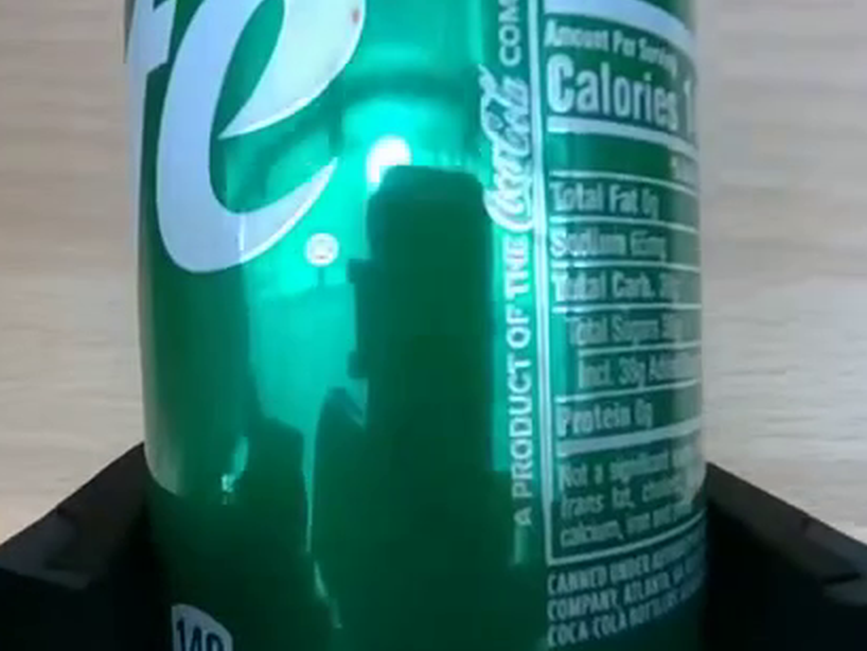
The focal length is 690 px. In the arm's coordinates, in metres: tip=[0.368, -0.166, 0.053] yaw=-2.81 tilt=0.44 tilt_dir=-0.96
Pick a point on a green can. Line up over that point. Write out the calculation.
Green can: at (408, 325)
Where the gripper would land: (415, 463)
Gap right in the picture ~ 0.001 m
Gap up in the picture ~ 0.018 m
Picture right, in the arm's axes = (cos(yaw), sin(yaw)) = (cos(-2.81), sin(-2.81)) = (-0.946, -0.326)
Picture up, in the arm's axes = (-sin(yaw), cos(yaw)) = (0.326, -0.946)
Move = gap right * picture right + gap up * picture up = 0.001 * (-0.946, -0.326) + 0.018 * (0.326, -0.946) = (0.005, -0.017) m
Goal = tip + move = (0.368, -0.166) + (0.005, -0.017) = (0.373, -0.183) m
Length of the move = sqrt(0.005**2 + (-0.017)**2) = 0.018 m
Lined up before the move (within 0.02 m)? 0.018 < 0.02, so yes
